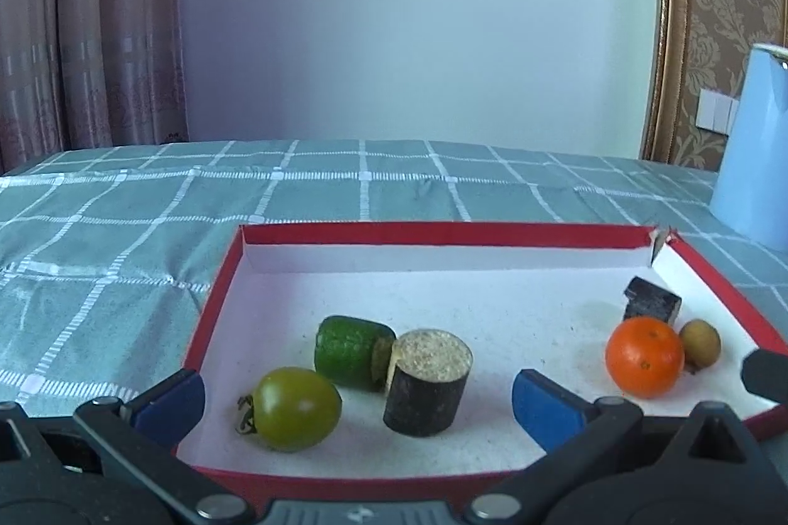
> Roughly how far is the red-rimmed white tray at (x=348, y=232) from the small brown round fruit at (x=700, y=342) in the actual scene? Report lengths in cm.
Approximately 23.1 cm.
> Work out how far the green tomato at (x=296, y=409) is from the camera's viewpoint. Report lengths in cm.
Approximately 16.9 cm.
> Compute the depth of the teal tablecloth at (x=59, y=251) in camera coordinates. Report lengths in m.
Approximately 0.325 m.
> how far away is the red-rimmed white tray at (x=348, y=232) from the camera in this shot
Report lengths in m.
Approximately 0.303 m.
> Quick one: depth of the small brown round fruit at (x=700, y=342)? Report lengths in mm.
Approximately 213 mm.
